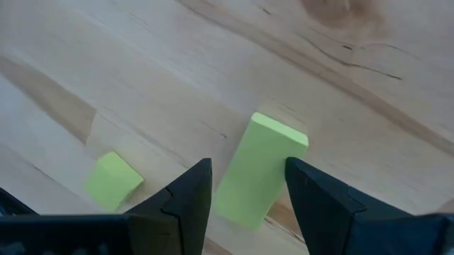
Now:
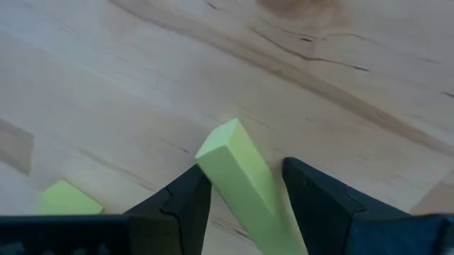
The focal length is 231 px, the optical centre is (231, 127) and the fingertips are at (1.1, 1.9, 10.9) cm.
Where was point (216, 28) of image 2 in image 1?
[268, 31]
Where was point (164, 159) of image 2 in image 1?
[203, 142]
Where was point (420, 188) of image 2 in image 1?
[442, 195]
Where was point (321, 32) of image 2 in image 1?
[362, 41]
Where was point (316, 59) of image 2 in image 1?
[354, 65]
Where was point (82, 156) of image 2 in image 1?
[133, 132]
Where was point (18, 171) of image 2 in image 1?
[78, 140]
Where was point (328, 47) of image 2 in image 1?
[366, 56]
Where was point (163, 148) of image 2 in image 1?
[204, 132]
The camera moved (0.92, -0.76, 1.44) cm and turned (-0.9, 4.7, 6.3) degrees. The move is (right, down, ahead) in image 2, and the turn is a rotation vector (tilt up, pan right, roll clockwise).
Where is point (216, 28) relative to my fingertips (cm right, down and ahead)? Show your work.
In image 1: (268, 31)
Lens distortion: small
Corrected for the turn = (268, 31) rotated by (0.9, -4.7, -6.3) degrees = (238, 25)
Disparity in x = 238 - 216 = 22 px
Pixels from centre = 238 - 231 = 7 px
Depth = (focal length × move right - pixels from centre × move ahead) / disparity = (231 × 0.92 - 7 × 1.44) / 22 = (212.52 - 10.08) / 22 = 202.44 / 22 = 9.2 cm
Right of the camera = (x - centre x) × depth / focal length = (216 - 231) × 9.2 / 231 = -0.6 cm
Down from the camera = (y - centre y) × depth / focal length = (28 - 127) × 9.2 / 231 = -3.9 cm
Offset = (right, down, depth) - fingertips = (-0.6, -3.9, 9.2) - (1.1, 1.9, 10.9) = (-1.7, -5.8, -1.7) cm
Would the fingertips close on that exact spot? no
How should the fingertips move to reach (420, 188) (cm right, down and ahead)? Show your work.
In image 1: (442, 195)
Lens distortion: small
Corrected for the turn = (442, 195) rotated by (0.9, -4.7, -6.3) degrees = (414, 166)
Disparity in y = 166 - 188 = -22 px
Pixels from centre = 166 - 127 = 39 px
Depth = (focal length × move down - pixels from centre × move ahead) / disparity = (231 × (-0.76) - 39 × 1.44) / (-22) = (-175.56 - 56.16) / (-22) = -231.72 / (-22) = 10.5 cm
Right of the camera = (x - centre x) × depth / focal length = (420 - 231) × 10.5 / 231 = 8.6 cm
Down from the camera = (y - centre y) × depth / focal length = (188 - 127) × 10.5 / 231 = 2.8 cm
Offset = (right, down, depth) - fingertips = (8.6, 2.8, 10.5) - (1.1, 1.9, 10.9) = (7.5, 0.9, -0.4) cm
Would the fingertips close on that exact spot? no
